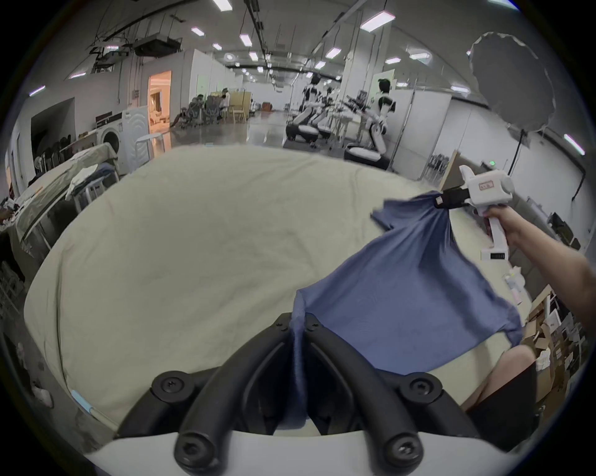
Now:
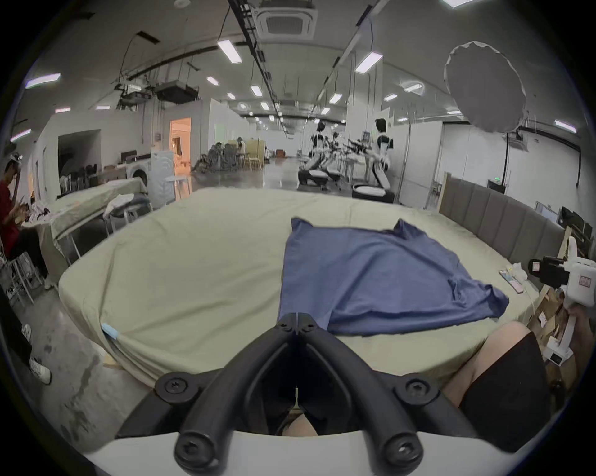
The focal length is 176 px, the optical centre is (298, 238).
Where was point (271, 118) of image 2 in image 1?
[259, 69]
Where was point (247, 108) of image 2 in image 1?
[234, 59]
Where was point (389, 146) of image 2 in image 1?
[391, 109]
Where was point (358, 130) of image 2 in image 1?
[354, 88]
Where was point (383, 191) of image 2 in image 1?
[378, 155]
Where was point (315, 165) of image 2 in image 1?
[305, 120]
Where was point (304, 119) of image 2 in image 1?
[296, 72]
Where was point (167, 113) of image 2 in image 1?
[146, 69]
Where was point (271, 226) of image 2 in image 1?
[258, 204]
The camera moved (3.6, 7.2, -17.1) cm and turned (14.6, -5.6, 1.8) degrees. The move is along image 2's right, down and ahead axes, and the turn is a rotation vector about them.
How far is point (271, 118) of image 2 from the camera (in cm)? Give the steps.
In image 1: (259, 69)
Lens distortion: too large to triangulate
Depth: about 720.9 cm
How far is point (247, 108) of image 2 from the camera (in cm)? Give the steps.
In image 1: (234, 59)
Lens distortion: too large to triangulate
Depth: about 684.3 cm
